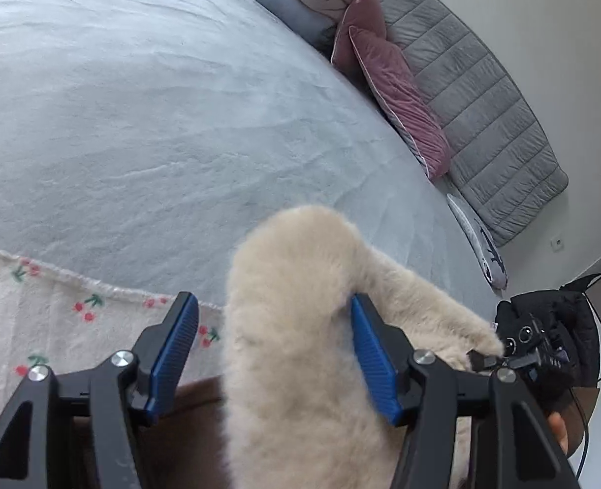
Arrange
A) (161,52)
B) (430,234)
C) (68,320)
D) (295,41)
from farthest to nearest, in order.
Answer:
(295,41)
(430,234)
(161,52)
(68,320)

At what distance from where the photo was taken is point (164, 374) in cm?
7.3

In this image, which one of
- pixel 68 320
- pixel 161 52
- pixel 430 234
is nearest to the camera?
pixel 68 320

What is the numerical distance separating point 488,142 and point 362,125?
1.00 m

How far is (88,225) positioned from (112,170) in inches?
1.50

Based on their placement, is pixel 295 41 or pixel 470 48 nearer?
pixel 295 41

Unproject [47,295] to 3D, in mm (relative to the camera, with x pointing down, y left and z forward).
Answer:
(21, 93, 83)

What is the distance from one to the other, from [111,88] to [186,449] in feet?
0.70

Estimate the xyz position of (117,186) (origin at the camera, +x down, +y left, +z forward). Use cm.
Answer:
(-2.8, 9.2, 13.1)

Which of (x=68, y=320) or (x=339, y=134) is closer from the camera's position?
(x=68, y=320)

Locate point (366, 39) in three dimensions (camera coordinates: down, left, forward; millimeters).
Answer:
(-753, -267, 924)

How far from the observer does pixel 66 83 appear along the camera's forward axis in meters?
0.13

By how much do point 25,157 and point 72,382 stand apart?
110 millimetres

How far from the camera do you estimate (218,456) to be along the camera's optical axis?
0.09 meters

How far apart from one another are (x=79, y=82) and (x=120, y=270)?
0.14 metres

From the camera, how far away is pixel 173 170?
0.16 m

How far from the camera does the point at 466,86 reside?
45.47 inches

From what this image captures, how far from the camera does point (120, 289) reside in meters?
0.11

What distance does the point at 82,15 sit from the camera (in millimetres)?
165

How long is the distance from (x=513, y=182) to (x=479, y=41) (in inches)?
28.53

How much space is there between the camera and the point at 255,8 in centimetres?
70.9

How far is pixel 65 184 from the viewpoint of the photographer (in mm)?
108

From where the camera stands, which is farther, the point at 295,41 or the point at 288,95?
the point at 295,41
